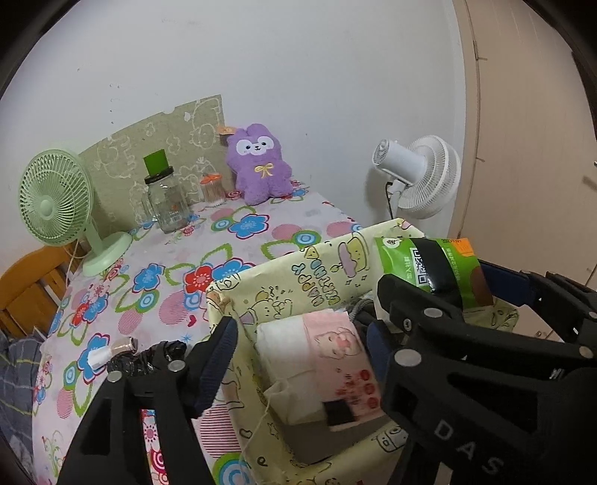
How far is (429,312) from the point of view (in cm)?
6.9

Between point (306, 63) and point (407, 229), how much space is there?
0.60 metres

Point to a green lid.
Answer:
(156, 163)

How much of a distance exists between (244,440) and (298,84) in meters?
0.72

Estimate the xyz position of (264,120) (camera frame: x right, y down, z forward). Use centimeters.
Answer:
(-9.9, -38.3, 53.8)

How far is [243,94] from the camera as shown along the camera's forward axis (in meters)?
0.47

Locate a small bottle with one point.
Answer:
[112,351]

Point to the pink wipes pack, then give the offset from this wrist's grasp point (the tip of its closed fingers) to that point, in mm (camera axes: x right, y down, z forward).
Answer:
(343,358), offset (30, 34, 19)

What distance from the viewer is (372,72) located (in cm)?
54.1

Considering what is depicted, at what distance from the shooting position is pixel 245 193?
0.50 m

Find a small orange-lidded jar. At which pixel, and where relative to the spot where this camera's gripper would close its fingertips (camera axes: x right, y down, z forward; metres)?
(213,190), offset (-0.215, -0.206, 0.386)

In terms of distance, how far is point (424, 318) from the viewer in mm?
67

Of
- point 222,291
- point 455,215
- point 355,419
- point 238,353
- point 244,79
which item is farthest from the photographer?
point 455,215

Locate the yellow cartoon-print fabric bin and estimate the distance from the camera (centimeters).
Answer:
(284, 272), 18.4 centimeters

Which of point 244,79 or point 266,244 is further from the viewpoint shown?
point 244,79

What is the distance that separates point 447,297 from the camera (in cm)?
10.4

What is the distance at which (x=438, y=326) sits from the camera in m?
0.06

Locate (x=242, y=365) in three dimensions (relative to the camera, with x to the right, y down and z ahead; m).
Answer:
(-0.039, 0.069, 0.138)

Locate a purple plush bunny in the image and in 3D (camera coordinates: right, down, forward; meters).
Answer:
[259, 164], at (-0.093, -0.218, 0.484)

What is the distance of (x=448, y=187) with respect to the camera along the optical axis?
522 millimetres

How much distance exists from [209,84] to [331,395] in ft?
2.16

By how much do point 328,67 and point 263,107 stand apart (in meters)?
0.24

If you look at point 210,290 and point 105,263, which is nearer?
point 210,290
